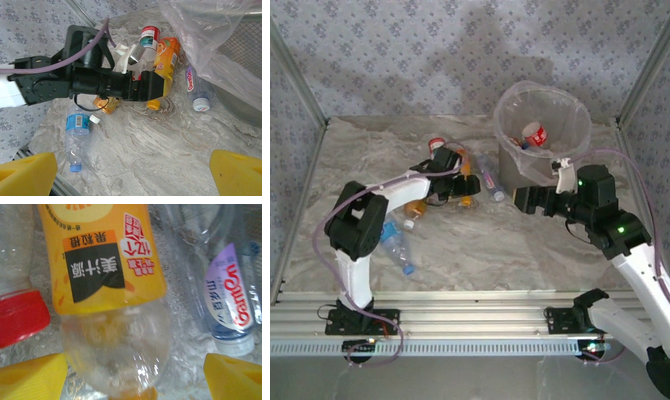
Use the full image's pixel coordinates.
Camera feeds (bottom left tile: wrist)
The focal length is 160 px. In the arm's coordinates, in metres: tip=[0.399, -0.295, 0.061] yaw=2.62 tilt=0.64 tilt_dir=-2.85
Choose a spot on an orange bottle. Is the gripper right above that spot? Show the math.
Orange bottle: at (106, 265)
Spot straight below the gripper: (135, 362)
Error right in the image ≈ -0.023 m
Error up in the image ≈ 0.050 m
Image right, in the arm's axes = (cos(yaw), sin(yaw)) = (cos(2.62), sin(2.62)) = (-0.867, 0.498)
Image up, in the arm's axes = (-sin(yaw), cos(yaw)) = (-0.498, -0.867)
Move = error right × image right + error up × image up = -0.023 × (-0.867, 0.498) + 0.050 × (-0.498, -0.867) = (-0.005, -0.055) m
Target = tip + move = (0.399, -0.295) + (-0.005, -0.055) = (0.394, -0.350) m
Length of the move = √((-0.005)² + (-0.055)²) = 0.055 m
Lined up (within 0.02 m)? 0.055 ≥ 0.02, so no
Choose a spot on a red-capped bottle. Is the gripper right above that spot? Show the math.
Red-capped bottle: at (20, 316)
Spot straight below the gripper: (135, 362)
Error right in the image ≈ -0.054 m
Error up in the image ≈ 0.029 m
Image right, in the arm's axes = (cos(yaw), sin(yaw)) = (cos(2.62), sin(2.62)) = (-0.867, 0.498)
Image up, in the arm's axes = (-sin(yaw), cos(yaw)) = (-0.498, -0.867)
Move = error right × image right + error up × image up = -0.054 × (-0.867, 0.498) + 0.029 × (-0.498, -0.867) = (0.032, -0.052) m
Target = tip + move = (0.399, -0.295) + (0.032, -0.052) = (0.431, -0.347) m
Length of the move = √(0.032² + (-0.052)²) = 0.061 m
Lined up (within 0.02 m)? 0.061 ≥ 0.02, so no
